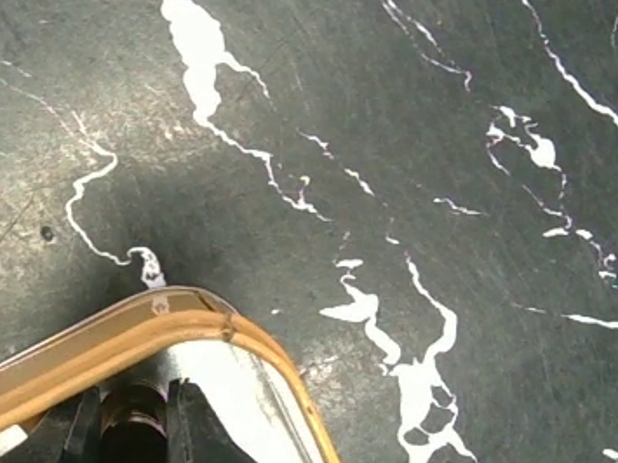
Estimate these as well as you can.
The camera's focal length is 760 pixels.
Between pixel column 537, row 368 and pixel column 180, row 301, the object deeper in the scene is pixel column 537, row 368.
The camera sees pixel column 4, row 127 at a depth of six inches.
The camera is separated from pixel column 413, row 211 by seven inches.
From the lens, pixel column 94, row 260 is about seven inches away.
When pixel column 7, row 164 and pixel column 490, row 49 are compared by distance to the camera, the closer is pixel column 7, row 164.
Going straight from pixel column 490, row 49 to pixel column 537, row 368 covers three inches.
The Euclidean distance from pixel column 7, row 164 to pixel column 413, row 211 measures four inches.
